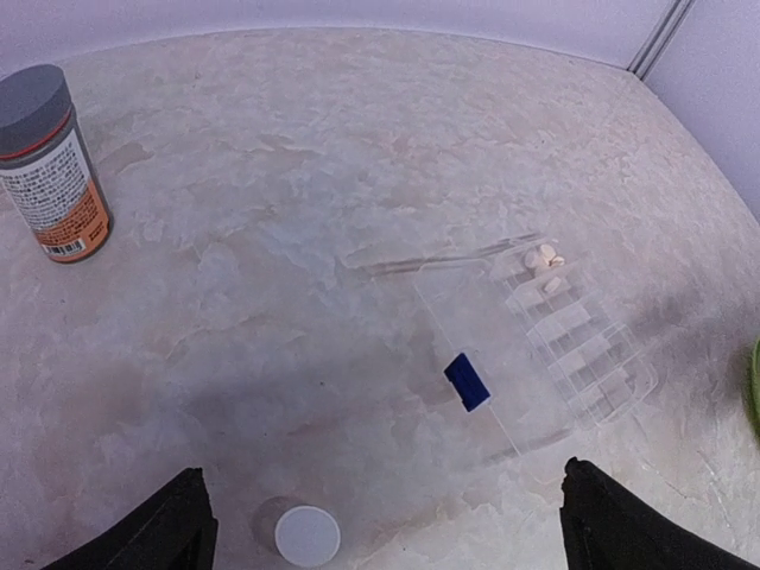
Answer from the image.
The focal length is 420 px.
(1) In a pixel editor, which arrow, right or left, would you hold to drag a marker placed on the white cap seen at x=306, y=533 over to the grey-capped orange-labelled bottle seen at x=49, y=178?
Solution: left
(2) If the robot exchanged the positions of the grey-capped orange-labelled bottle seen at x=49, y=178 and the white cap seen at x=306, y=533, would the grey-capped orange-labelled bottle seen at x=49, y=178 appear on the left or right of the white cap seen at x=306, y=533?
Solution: right
